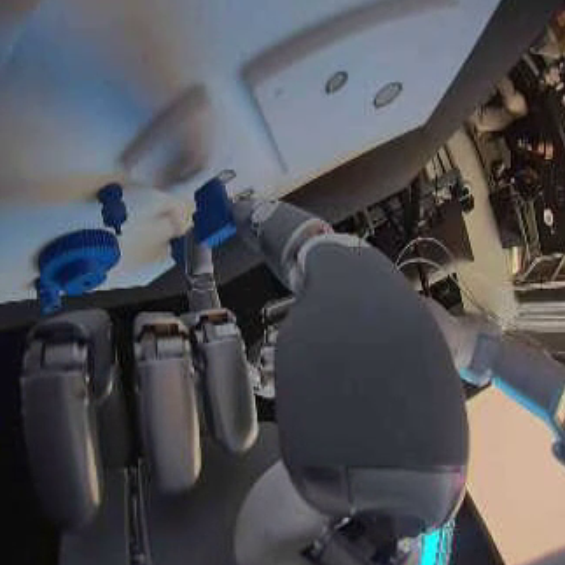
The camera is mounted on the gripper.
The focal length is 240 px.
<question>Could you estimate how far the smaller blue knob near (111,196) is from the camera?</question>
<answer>Roughly 10.0 centimeters from the viewpoint.</answer>
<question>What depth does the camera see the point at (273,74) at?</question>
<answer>Maybe 8.5 centimeters.</answer>
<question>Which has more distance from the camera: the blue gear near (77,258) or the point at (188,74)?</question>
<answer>The blue gear near (77,258) is deeper.</answer>
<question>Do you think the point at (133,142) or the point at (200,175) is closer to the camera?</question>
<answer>The point at (133,142), it seems.</answer>
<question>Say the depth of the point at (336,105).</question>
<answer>About 12.3 centimeters from the camera.</answer>
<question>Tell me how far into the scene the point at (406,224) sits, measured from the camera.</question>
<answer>It's roughly 64.5 centimeters from the lens.</answer>
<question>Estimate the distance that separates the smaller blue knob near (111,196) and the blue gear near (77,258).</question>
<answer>About 4.9 centimeters.</answer>
